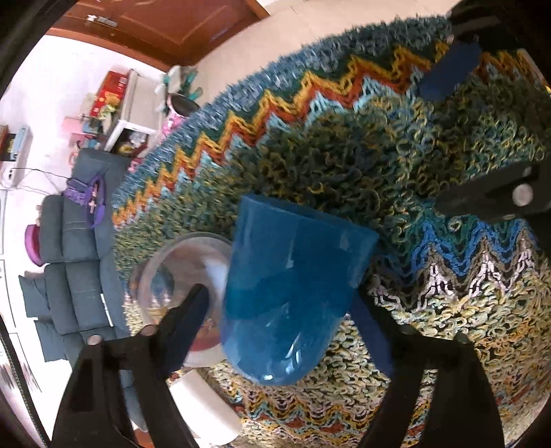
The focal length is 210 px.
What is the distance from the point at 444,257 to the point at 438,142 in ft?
0.21

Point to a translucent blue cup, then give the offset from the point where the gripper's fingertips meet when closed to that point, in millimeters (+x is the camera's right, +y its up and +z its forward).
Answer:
(293, 293), offset (7, 9, -45)

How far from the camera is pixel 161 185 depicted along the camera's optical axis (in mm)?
215

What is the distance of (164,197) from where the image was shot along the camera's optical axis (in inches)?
8.31

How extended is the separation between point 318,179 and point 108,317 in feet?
6.33

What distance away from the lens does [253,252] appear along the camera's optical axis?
3.52 inches

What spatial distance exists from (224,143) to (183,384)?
252 millimetres

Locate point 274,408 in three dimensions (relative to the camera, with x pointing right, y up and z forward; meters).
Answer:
(-0.002, -0.164, 0.144)

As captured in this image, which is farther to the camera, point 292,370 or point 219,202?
point 219,202

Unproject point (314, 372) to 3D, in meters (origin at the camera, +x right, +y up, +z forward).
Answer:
(0.028, -0.104, 0.128)

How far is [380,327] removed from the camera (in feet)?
0.24

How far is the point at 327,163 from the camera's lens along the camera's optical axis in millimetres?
122

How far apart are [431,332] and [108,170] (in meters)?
1.61

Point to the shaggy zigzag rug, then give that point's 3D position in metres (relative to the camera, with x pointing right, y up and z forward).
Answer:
[396, 165], at (0.067, 0.036, 0.101)

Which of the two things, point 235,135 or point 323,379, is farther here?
point 235,135

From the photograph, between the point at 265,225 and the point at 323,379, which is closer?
the point at 265,225

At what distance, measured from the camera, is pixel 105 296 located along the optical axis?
1194 millimetres

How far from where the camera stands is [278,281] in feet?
0.28

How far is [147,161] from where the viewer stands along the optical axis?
0.24m
